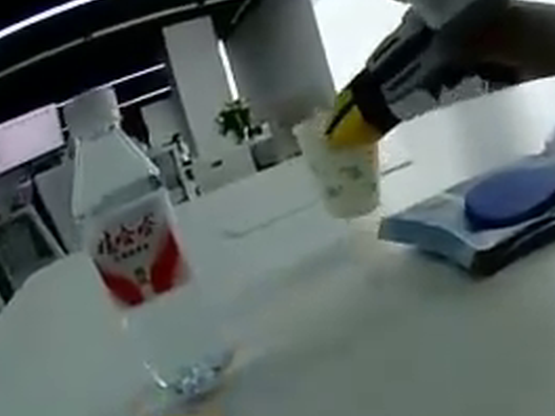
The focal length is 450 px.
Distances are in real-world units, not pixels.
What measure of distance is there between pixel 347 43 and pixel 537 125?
4164 mm

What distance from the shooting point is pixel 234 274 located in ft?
1.434

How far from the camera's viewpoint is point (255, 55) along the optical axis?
20.477 feet

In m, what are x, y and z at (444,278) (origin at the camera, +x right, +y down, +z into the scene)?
(0.105, 0.046, 0.268)

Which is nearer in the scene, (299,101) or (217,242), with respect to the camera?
(217,242)

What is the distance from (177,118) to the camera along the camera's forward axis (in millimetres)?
6137

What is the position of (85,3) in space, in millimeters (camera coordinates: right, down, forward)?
(-2055, -1962, 3827)

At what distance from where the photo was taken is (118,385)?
0.289 meters

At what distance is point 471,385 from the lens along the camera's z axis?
0.166m

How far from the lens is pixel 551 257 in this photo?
23.4 centimetres

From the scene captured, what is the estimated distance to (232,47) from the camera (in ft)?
22.229

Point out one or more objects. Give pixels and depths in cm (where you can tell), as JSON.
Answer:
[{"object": "pale paper cup", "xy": [347, 173], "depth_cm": 36.6}, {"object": "clear water bottle", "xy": [135, 259]}, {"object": "white table", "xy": [440, 360], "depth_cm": 19.1}]

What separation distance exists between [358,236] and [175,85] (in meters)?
5.869

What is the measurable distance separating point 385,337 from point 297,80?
555.4 cm

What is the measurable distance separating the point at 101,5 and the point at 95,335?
5134 millimetres

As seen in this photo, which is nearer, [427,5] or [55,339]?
[427,5]

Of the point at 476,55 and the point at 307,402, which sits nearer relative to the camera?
the point at 307,402

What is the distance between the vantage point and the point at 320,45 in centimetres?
487.7
